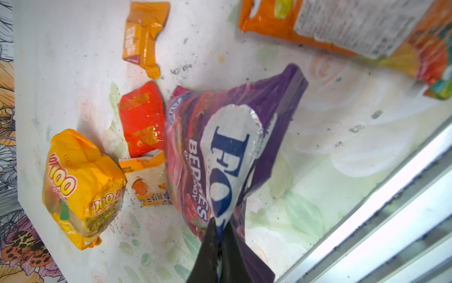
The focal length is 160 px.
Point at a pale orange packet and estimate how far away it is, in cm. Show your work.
Location: (149, 181)
Endpoints: (141, 157), (149, 206)
Apparent size = √((149 − 141)² + (206 − 157)²) = 50 px
Physical size ≈ 7.0 cm
Distance = focal length × physical size ÷ apparent size = 160 × 7.0 ÷ 50 = 22.4 cm
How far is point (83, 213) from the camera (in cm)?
21.4
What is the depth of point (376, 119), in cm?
12.0
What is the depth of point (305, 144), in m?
0.143
